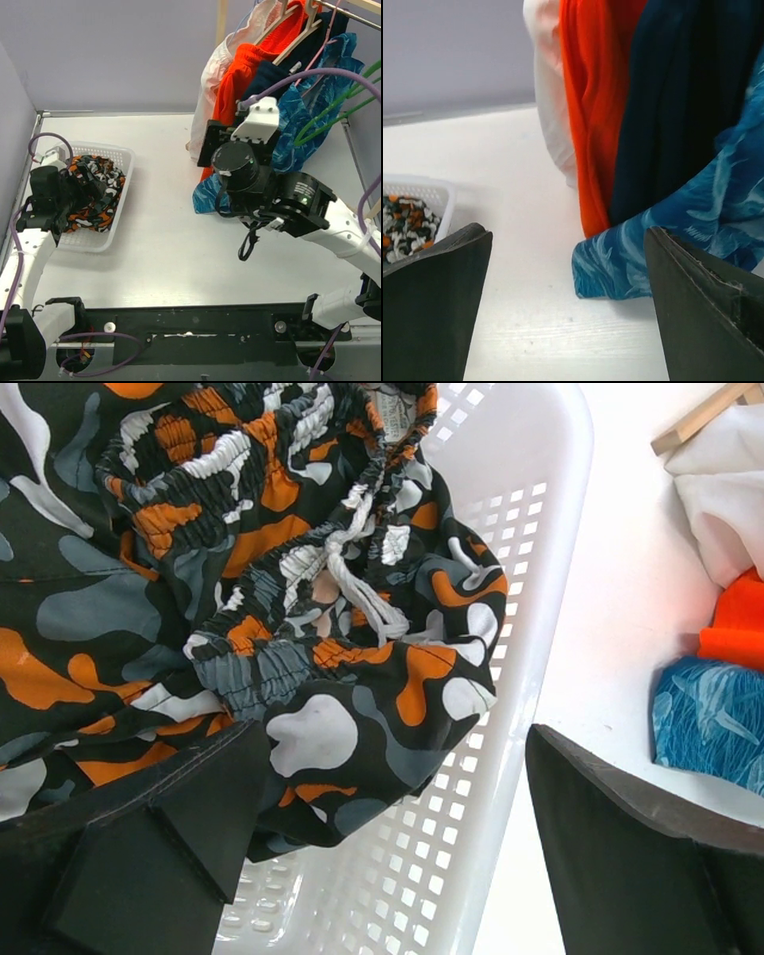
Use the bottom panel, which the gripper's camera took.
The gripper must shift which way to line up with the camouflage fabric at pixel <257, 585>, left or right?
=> Left.
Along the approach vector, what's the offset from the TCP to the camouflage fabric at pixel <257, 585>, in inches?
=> 3.4 inches.
